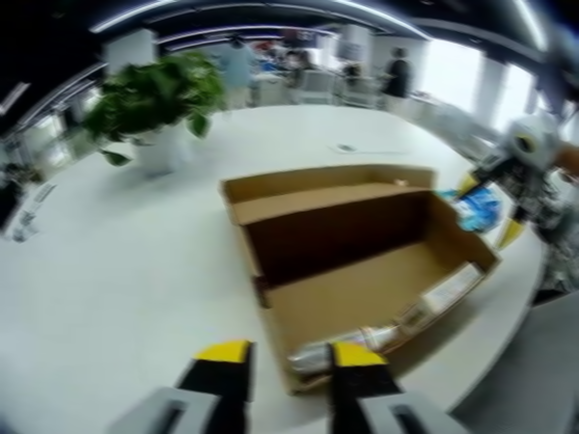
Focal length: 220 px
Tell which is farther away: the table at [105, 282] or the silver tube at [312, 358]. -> the table
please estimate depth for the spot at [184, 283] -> 9.8 inches
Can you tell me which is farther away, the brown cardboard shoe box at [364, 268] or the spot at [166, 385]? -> the brown cardboard shoe box at [364, 268]
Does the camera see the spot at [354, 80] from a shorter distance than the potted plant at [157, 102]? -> nope
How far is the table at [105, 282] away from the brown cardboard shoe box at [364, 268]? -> 15.2 inches
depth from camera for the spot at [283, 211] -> 9.0 inches
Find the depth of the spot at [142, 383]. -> 5.7 inches
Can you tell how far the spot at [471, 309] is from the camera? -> 8.6 inches
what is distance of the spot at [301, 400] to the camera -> 6.1 inches
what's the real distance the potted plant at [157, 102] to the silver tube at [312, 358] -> 18.3 inches
